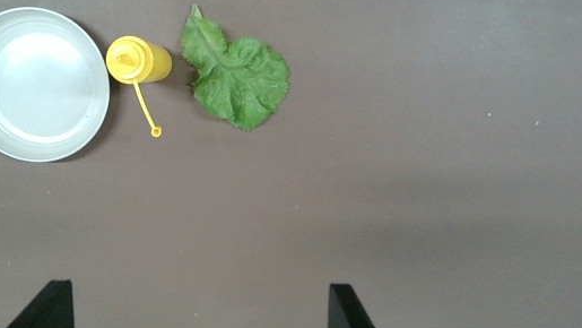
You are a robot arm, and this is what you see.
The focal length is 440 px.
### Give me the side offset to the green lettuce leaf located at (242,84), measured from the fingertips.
Centering the tool tip on the green lettuce leaf located at (242,84) calls for a sideways translation of 1.0 inches to the right.

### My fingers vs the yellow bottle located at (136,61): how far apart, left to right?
The sideways correction needed to align the end effector with the yellow bottle located at (136,61) is 3.2 inches to the left.

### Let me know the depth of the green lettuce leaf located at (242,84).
In camera coordinates, the green lettuce leaf located at (242,84) has a depth of 22.3 inches.

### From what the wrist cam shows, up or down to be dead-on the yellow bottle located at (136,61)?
From the wrist cam's viewpoint, getting the tool on the yellow bottle located at (136,61) means going up.

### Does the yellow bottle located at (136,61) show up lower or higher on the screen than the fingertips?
In the image, the yellow bottle located at (136,61) appears higher than the fingertips.

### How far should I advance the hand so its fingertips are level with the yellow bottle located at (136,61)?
The remaining forward travel before the fingers are even with the yellow bottle located at (136,61) is 11.1 inches.

